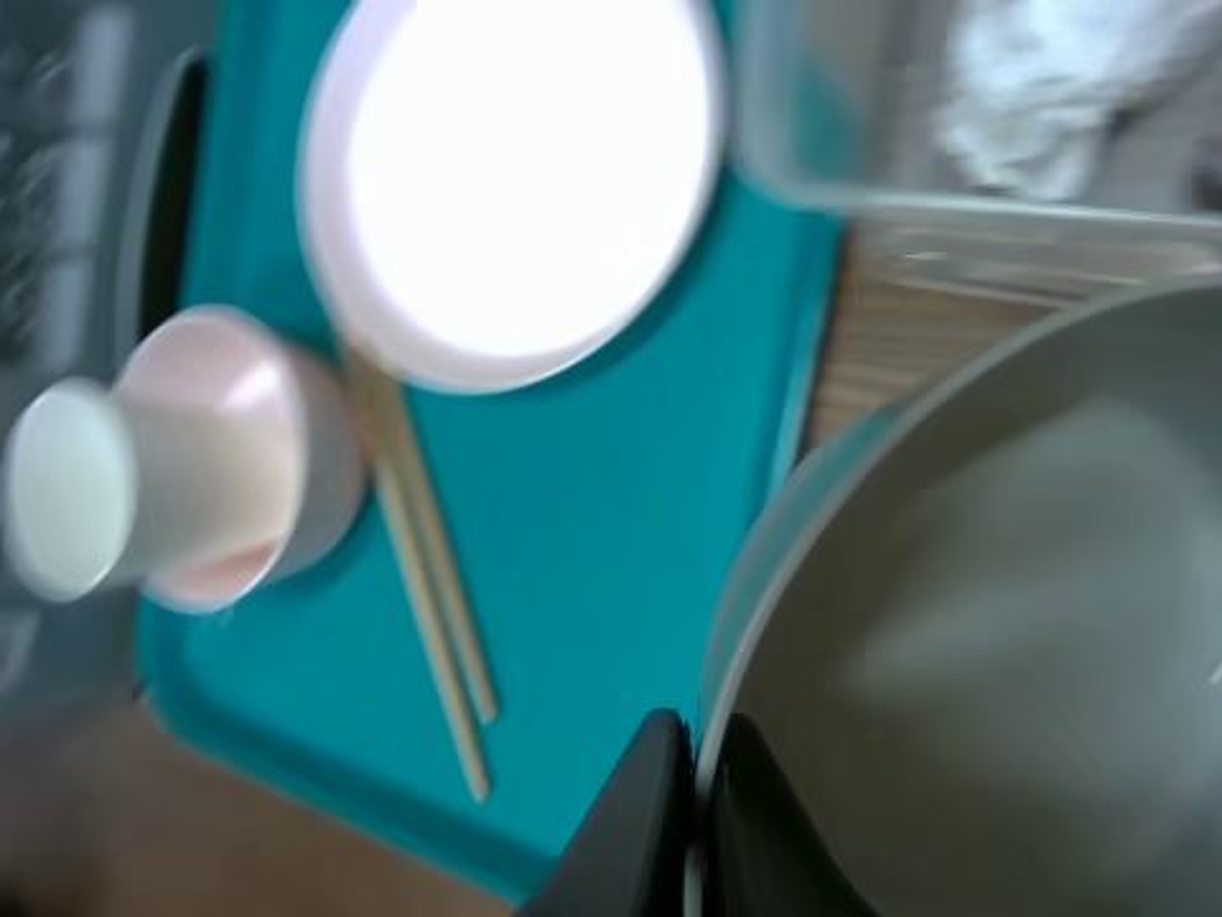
the white cup at [146, 482] width (real): 0.067 metres
Euclidean distance the white plate at [512, 131] to the white cup at [146, 482]: 0.185 metres
